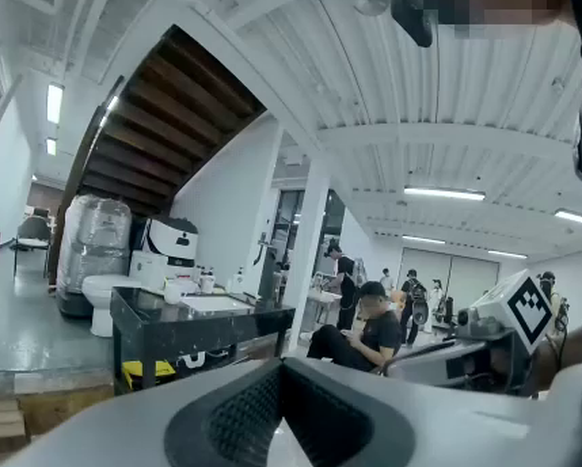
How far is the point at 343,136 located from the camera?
2429 millimetres

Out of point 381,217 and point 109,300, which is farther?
point 381,217

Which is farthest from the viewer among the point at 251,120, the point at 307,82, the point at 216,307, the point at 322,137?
the point at 322,137

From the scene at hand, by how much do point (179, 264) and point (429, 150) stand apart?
11.072 ft

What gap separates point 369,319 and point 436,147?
2.33 metres

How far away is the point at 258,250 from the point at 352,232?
3772 millimetres

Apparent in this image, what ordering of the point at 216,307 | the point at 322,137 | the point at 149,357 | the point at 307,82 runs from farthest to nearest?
1. the point at 322,137
2. the point at 307,82
3. the point at 216,307
4. the point at 149,357

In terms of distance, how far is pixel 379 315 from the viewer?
1528 mm

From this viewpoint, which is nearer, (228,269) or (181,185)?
(228,269)

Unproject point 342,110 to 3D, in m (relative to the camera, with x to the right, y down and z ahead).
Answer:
(0.587, -1.420, 2.197)

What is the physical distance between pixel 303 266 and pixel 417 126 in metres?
2.13

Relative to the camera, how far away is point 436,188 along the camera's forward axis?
101.39 inches

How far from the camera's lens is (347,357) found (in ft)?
4.61

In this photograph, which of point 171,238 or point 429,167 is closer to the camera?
point 171,238

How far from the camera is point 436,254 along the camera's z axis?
4738 mm

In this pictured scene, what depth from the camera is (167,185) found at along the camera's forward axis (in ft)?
8.92

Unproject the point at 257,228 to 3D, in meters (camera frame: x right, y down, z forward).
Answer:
(-0.343, -0.051, 2.064)

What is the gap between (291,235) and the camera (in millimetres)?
5037

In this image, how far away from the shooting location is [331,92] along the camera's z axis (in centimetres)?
197.5

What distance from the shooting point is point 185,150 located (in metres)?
2.32

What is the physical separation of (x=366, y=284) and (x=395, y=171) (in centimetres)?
234.1

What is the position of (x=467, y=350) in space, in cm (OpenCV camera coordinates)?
(16.8, 10.4, 13.9)

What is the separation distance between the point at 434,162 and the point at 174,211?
3866 millimetres
